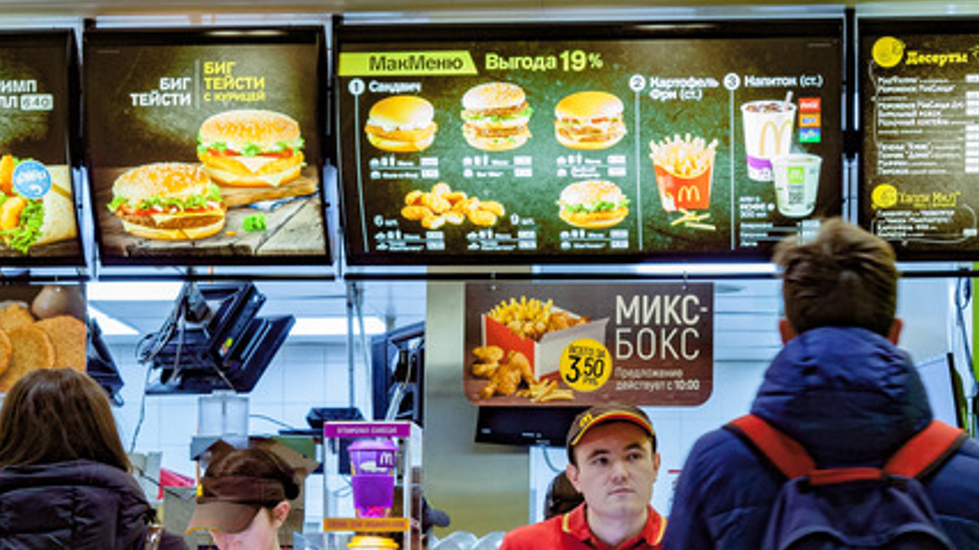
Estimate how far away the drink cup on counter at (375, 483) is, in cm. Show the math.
Edge pixels: (372, 438), (372, 517)
True size ~ 16.8 cm
Size in pixels = 517 - 438 = 79 px
Focal length ~ 1540 px
Distance = focal length * true size / size in pixels = 1540 * 16.8 / 79 = 327.5 cm
